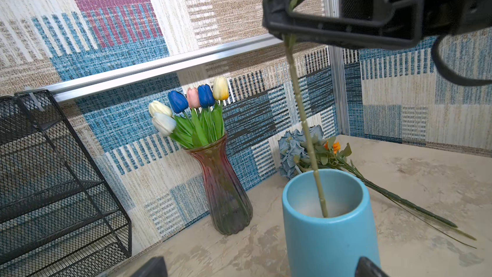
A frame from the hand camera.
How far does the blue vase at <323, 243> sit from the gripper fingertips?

about 6.8 cm

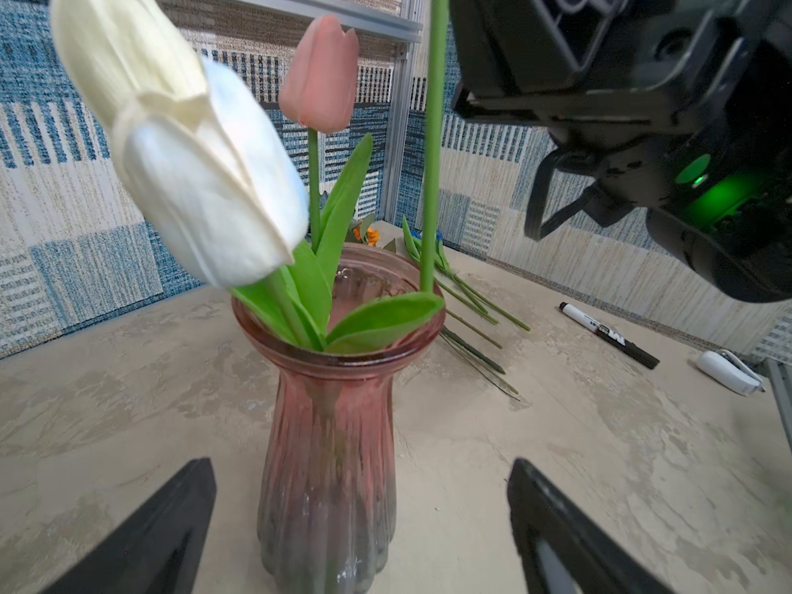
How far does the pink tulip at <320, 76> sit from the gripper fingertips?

about 14.8 cm

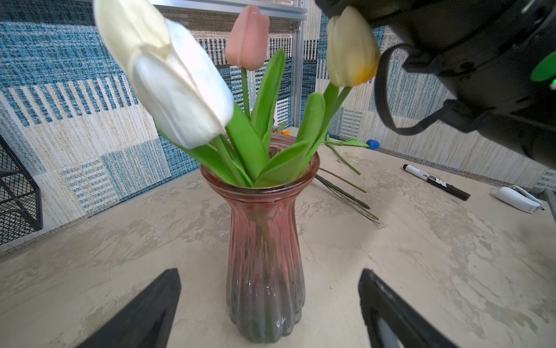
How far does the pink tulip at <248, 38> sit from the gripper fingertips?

about 15.9 cm

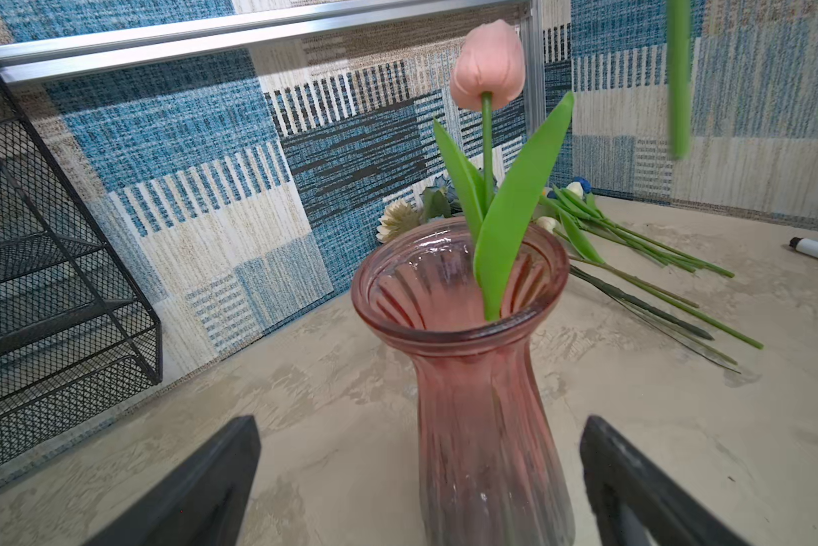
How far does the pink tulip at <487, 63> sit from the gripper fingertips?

about 14.6 cm

